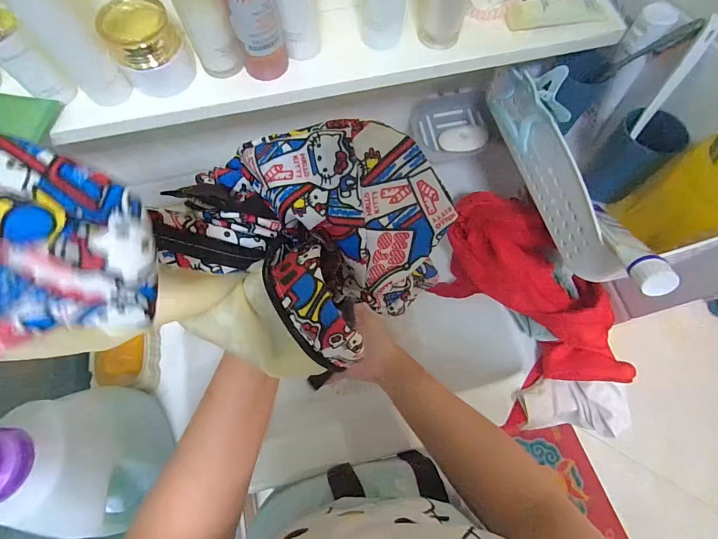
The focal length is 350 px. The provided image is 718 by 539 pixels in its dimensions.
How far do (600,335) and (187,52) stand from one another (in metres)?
0.61

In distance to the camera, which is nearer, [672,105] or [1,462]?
[1,462]

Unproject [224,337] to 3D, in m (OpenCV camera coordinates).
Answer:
(-0.092, 0.046, 0.238)

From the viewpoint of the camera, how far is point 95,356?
0.53m

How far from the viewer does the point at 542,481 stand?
328 mm

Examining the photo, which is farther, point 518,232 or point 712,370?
point 712,370

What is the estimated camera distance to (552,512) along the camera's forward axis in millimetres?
309

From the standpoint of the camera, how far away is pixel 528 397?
525 mm

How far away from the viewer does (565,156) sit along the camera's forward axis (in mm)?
375

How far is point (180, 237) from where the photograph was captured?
214 mm

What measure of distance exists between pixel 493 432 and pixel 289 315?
291mm

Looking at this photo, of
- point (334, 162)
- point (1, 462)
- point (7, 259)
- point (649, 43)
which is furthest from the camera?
point (649, 43)

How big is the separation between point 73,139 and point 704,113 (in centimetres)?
61.6

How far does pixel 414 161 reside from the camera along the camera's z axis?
20.7 centimetres

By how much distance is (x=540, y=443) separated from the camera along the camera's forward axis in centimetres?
116.6

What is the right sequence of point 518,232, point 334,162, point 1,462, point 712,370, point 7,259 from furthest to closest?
point 712,370 > point 518,232 > point 1,462 > point 334,162 > point 7,259

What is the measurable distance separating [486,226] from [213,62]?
0.41 m

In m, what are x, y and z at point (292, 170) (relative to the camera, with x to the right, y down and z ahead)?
(-0.040, -0.060, 0.212)

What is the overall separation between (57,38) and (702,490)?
1845 mm

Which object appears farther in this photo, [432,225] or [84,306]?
[432,225]

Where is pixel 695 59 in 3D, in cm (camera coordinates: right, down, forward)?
(32.1, -20.1, 33.4)

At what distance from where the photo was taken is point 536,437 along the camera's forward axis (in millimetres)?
1175

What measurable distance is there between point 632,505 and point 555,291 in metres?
1.05
